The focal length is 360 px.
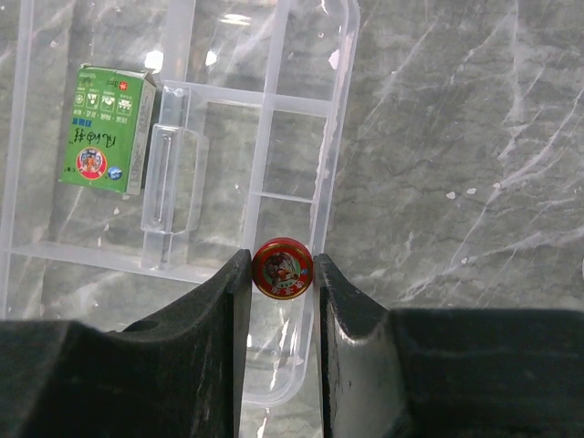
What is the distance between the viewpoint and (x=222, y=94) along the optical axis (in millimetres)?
189

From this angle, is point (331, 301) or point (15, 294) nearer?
point (331, 301)

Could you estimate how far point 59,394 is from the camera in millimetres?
33

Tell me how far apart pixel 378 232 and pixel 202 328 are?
0.439 feet

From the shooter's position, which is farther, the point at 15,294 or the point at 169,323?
the point at 15,294

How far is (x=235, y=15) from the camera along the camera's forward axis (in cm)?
18.6

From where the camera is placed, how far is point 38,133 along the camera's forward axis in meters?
0.194

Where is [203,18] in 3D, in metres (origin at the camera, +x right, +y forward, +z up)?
(-0.050, 0.187, 0.104)

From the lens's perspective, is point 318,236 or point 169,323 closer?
point 169,323

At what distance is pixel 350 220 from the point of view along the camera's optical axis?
19.0cm

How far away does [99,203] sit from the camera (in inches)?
7.67

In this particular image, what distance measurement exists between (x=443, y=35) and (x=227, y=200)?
0.141m

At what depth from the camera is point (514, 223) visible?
0.612 ft

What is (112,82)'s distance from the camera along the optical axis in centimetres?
16.6

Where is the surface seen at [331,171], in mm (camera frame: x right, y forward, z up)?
(17, 189, 24)

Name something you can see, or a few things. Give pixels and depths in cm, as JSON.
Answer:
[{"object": "green box", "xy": [102, 140], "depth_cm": 16.8}, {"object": "small red round tin", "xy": [283, 265], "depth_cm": 14.9}]

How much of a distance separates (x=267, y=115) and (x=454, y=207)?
109 mm

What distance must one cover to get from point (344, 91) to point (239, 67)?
0.056 m
